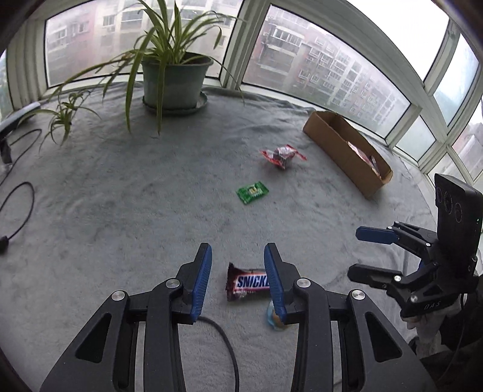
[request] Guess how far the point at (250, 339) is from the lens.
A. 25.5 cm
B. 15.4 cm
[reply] B. 15.4 cm
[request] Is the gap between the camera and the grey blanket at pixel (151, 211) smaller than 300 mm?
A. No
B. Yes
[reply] B. Yes
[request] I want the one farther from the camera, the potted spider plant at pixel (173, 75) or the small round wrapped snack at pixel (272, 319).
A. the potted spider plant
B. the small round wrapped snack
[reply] A. the potted spider plant
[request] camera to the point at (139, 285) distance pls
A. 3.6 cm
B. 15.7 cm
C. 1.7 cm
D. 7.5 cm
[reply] B. 15.7 cm
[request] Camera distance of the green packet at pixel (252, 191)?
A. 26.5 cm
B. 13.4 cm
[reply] A. 26.5 cm
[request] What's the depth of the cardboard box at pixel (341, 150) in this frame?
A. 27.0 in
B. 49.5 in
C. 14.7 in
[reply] C. 14.7 in
